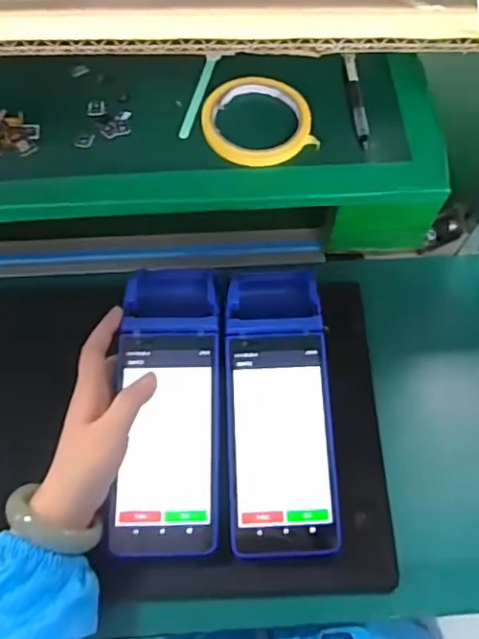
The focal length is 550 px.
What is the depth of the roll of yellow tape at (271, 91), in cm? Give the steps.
Endpoints: (200, 121), (312, 121)
Real size ≈ 9.9 cm
Size in pixels = 312 - 200 = 112 px
Distance = focal length * real size / size in pixels = 550 * 9.9 / 112 = 48.6 cm
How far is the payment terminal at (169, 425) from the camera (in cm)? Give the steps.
Endpoints: (171, 268), (164, 558)
Real size ≈ 23.1 cm
Size in pixels = sqrt((171 - 164)^2 + (558 - 268)^2) = 290 px
Distance = focal length * real size / size in pixels = 550 * 23.1 / 290 = 43.8 cm
